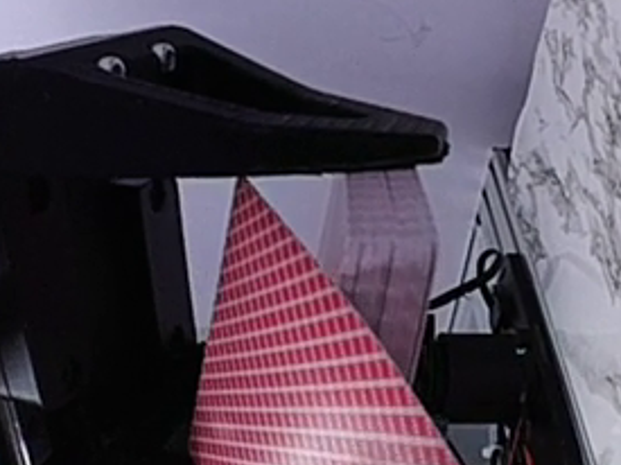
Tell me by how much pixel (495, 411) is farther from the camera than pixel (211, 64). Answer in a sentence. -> The offset in depth of pixel (495, 411) relative to pixel (211, 64) is 32.4 centimeters.
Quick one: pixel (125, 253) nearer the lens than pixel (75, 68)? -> no
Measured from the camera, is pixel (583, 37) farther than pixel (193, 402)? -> yes
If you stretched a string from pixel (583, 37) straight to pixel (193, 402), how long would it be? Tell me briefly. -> The 3D distance between pixel (583, 37) and pixel (193, 402) comes to 36.4 centimeters.
